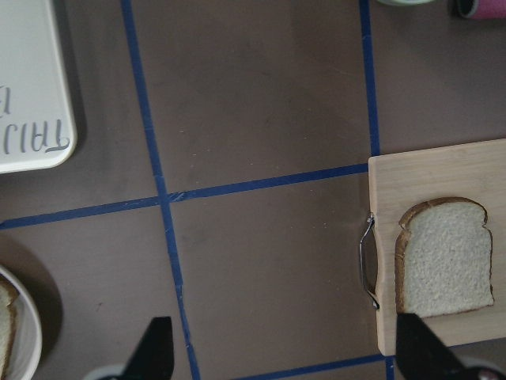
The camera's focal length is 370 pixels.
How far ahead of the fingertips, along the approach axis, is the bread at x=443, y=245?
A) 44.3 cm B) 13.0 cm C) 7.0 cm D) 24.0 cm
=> D)
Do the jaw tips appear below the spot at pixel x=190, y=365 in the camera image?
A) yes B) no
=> B)
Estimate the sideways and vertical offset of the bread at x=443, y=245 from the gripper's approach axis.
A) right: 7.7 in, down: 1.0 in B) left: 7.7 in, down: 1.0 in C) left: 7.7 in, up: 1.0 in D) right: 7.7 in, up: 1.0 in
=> A)
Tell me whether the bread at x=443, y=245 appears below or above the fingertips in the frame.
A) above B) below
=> A)
